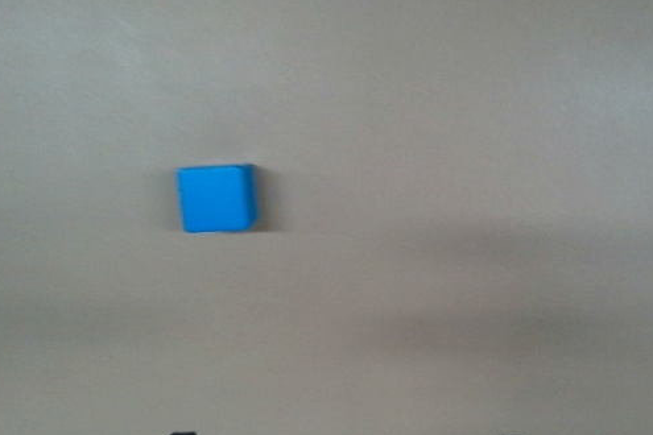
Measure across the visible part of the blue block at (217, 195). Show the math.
Real size: about 5.2 cm
Opposite edges: (216, 164), (220, 232)
Size in the image = sqrt((220 - 216)^2 + (232 - 164)^2) = 68 px
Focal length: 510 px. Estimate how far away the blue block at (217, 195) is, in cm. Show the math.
Distance from the camera = focal length * real size / size in the image = 510 * 5.2 / 68 = 39.0 cm
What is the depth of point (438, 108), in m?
0.439
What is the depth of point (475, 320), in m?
0.488
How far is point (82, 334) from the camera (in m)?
0.459
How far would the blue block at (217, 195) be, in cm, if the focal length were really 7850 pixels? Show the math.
Distance from the camera = focal length * real size / size in the image = 7850 * 5.2 / 68 = 600.3 cm
